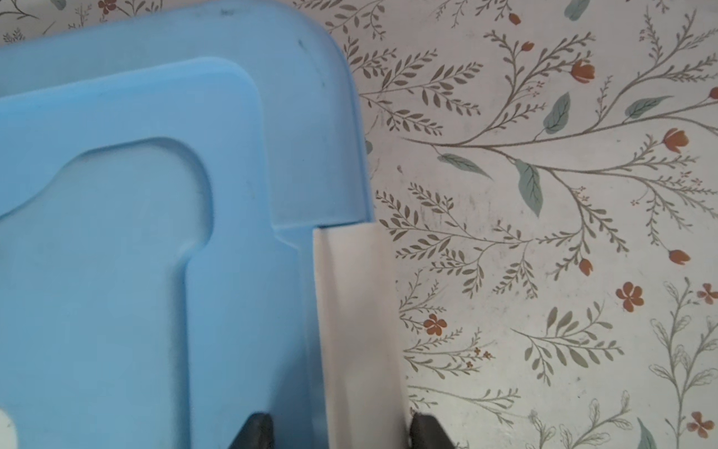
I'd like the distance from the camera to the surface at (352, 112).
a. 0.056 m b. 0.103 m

b

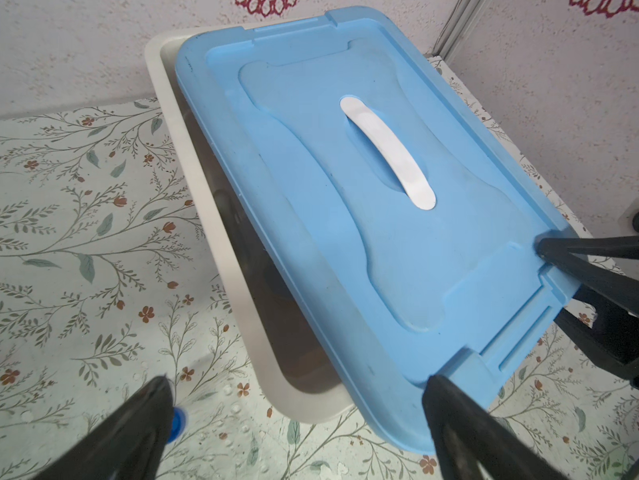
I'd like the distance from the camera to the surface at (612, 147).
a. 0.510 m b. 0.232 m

a

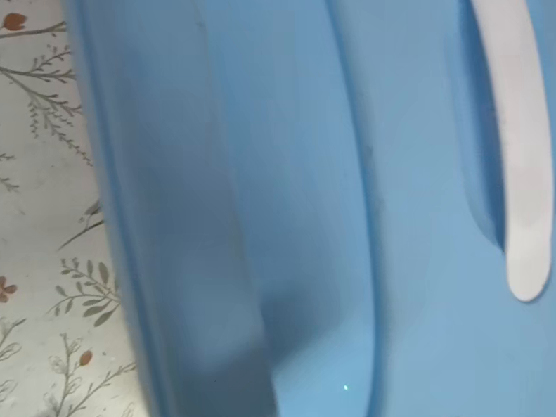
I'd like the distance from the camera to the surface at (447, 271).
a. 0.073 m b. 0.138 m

b

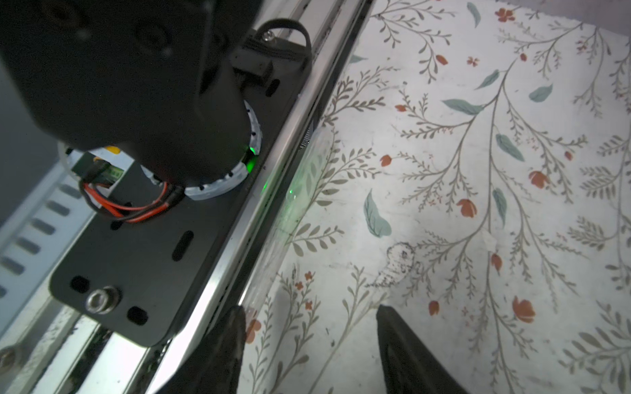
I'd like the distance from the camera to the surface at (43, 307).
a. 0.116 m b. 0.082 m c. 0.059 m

a

